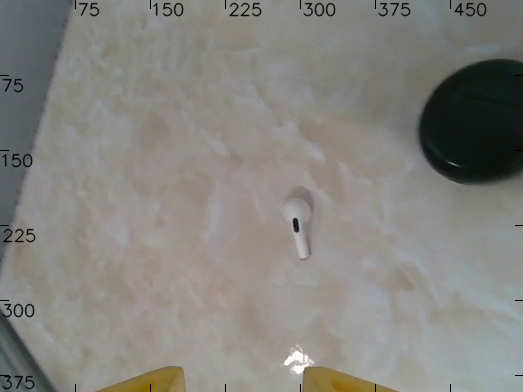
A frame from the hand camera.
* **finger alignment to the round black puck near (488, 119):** right by 96 mm and up by 48 mm
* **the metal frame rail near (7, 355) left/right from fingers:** left by 261 mm
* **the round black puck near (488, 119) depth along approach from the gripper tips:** 87 mm
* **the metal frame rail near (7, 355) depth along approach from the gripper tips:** 265 mm
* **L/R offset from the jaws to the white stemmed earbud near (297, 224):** right by 29 mm
